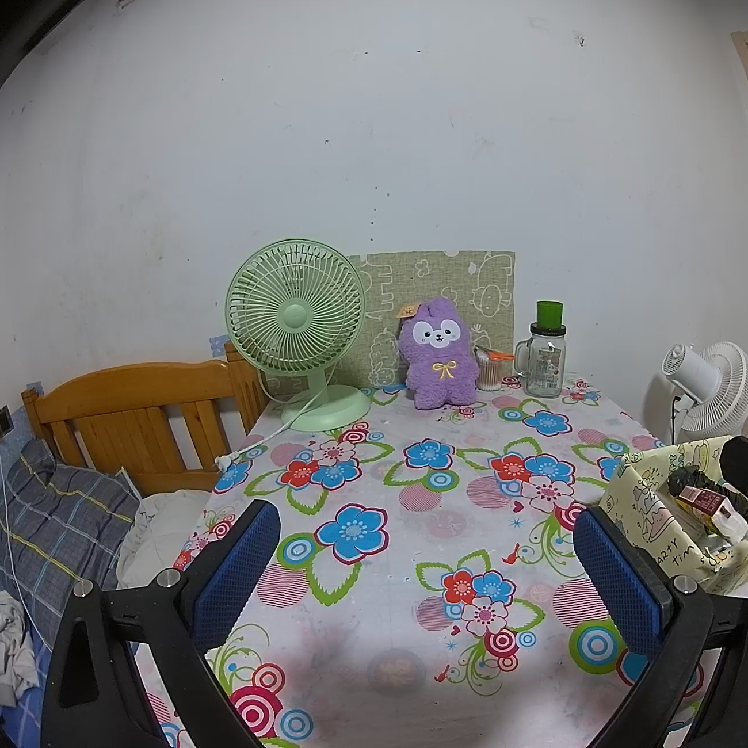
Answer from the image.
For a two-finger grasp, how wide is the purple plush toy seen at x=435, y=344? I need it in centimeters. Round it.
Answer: 13 cm, roughly.
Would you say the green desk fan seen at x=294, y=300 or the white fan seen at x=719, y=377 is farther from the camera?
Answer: The white fan sits farther back.
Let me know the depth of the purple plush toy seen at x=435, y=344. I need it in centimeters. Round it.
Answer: 65 cm.
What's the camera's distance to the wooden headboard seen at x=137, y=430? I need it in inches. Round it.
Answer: Depth: 27 in.
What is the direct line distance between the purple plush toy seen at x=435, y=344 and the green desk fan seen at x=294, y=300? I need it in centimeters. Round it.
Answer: My estimate is 28 cm.
